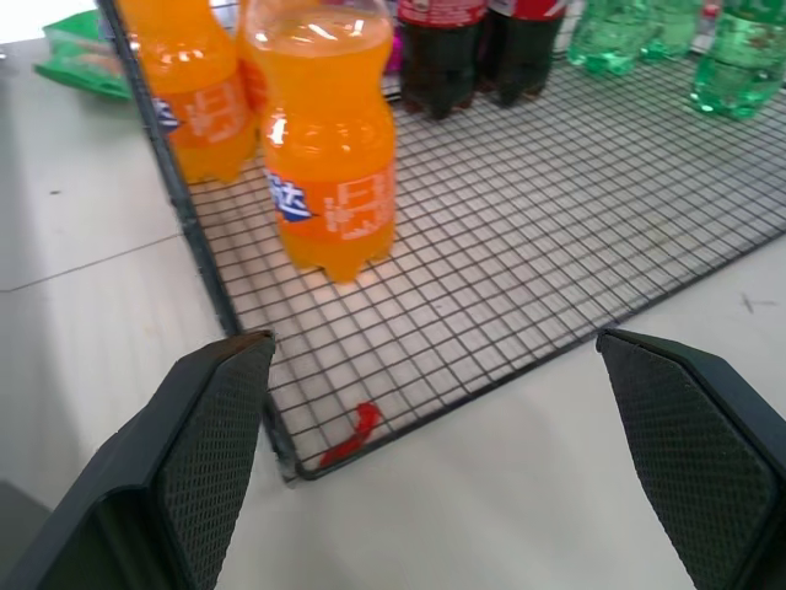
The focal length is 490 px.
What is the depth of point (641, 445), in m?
0.09
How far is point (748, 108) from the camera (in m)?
0.36
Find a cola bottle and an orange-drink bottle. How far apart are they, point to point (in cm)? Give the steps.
Cola bottle: at (440, 30), depth ≈ 31.1 cm
Orange-drink bottle: at (328, 128), depth ≈ 19.5 cm
Offset in the image plane ≈ 11.9 cm
Depth offset = 31.1 - 19.5 = 11.6 cm
Straight-line distance = √(offset in the image plane² + depth offset²) = √(11.9² + 11.6²) = 16.6 cm
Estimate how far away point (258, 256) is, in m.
0.27
